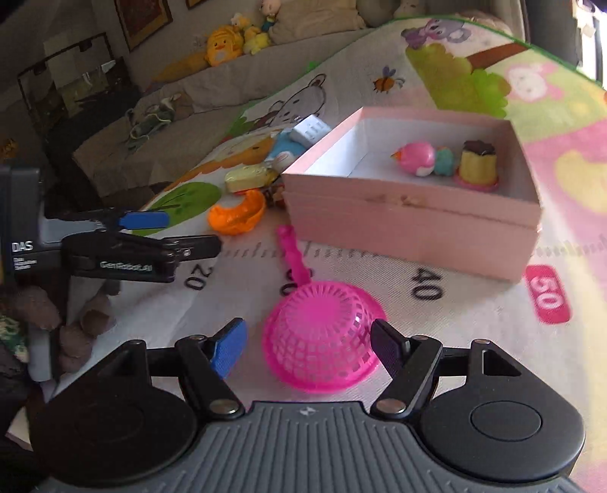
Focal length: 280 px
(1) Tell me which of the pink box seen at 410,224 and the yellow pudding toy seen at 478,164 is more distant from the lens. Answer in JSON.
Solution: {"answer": "yellow pudding toy"}
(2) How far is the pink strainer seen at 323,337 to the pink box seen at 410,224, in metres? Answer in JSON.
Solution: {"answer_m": 0.111}
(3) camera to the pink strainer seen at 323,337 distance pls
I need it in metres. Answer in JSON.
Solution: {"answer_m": 0.122}
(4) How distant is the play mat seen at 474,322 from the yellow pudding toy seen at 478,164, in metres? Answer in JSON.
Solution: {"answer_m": 0.176}
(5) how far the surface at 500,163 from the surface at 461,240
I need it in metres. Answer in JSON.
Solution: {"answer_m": 0.176}
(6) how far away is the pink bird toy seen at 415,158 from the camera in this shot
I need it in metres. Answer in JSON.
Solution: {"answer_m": 0.285}
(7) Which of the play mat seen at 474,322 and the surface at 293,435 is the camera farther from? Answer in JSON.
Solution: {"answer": "play mat seen at 474,322"}
